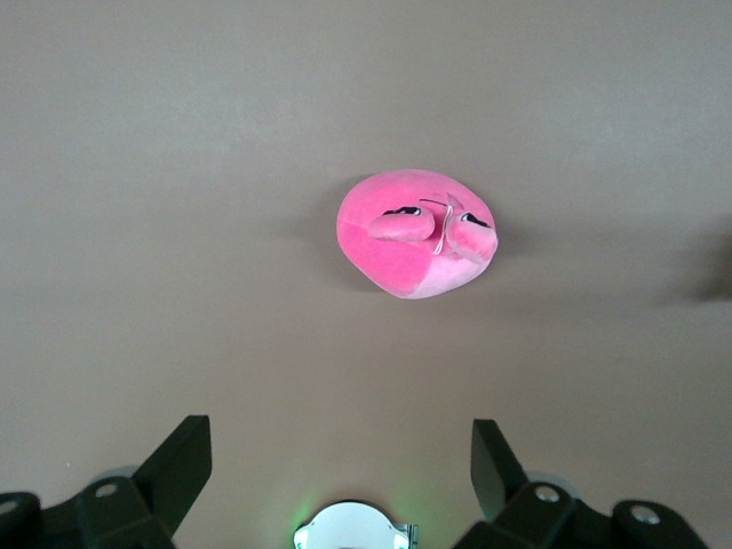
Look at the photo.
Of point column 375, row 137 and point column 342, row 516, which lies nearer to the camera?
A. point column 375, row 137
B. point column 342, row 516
A. point column 375, row 137

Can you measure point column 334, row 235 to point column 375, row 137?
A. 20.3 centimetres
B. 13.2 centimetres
B. 13.2 centimetres

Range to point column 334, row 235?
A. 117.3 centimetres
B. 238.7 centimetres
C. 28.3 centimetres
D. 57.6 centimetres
D. 57.6 centimetres

